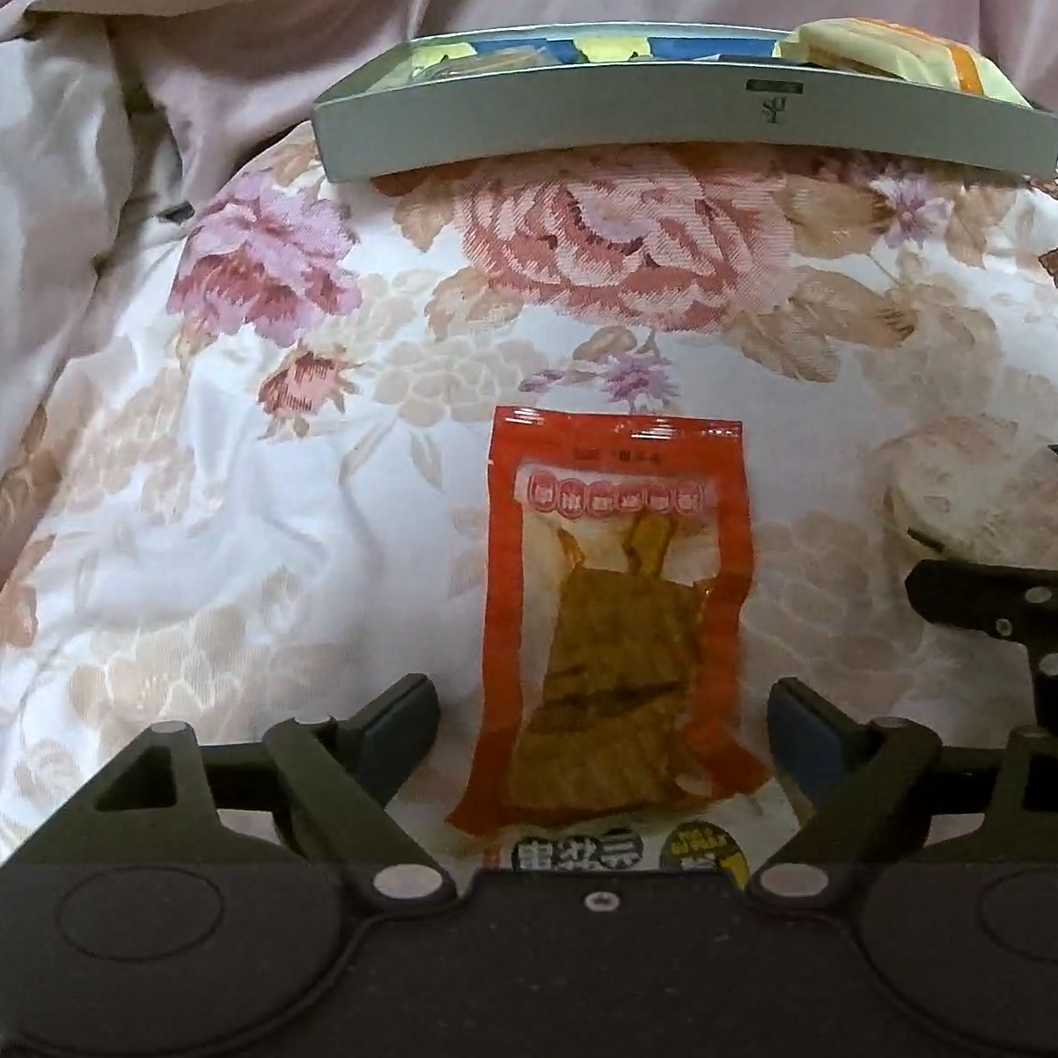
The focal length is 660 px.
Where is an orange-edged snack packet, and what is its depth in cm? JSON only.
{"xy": [617, 520], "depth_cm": 19.0}
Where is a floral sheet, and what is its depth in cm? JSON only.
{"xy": [235, 528], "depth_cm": 18.8}
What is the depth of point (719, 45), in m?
0.38
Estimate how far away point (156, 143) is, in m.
0.29
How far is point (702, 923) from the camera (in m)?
0.05
